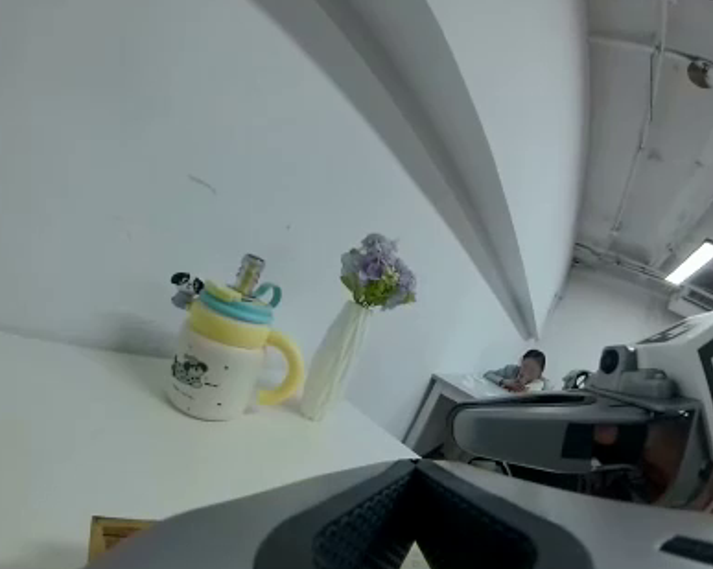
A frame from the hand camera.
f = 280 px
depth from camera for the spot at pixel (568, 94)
approx. 106.1 centimetres
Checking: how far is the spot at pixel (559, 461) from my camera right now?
approx. 9.4 centimetres
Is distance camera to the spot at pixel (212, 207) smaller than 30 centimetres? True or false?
false
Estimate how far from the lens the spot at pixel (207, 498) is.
approx. 20.9 centimetres
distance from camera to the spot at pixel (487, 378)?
approx. 191.4 centimetres
